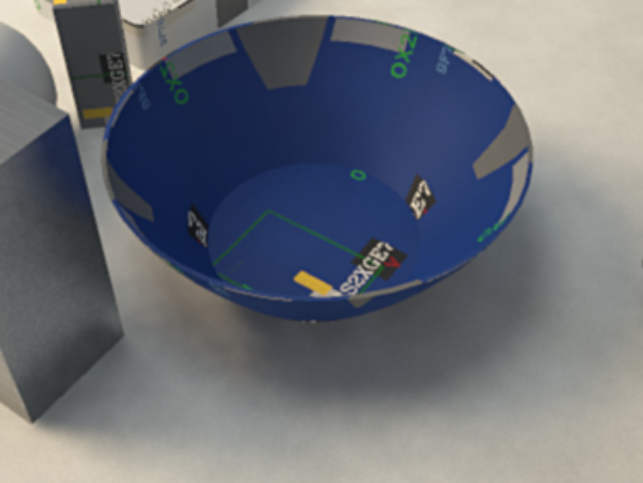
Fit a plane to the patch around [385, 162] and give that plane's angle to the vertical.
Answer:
approx. 37°
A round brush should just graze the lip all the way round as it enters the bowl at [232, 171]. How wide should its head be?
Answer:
approx. 0.124 m
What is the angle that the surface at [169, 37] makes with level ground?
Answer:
approx. 90°
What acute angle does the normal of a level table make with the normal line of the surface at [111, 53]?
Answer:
approx. 90°
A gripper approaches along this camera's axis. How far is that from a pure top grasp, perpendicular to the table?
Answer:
approx. 43°
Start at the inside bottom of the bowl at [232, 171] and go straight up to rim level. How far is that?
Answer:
approx. 0.043 m
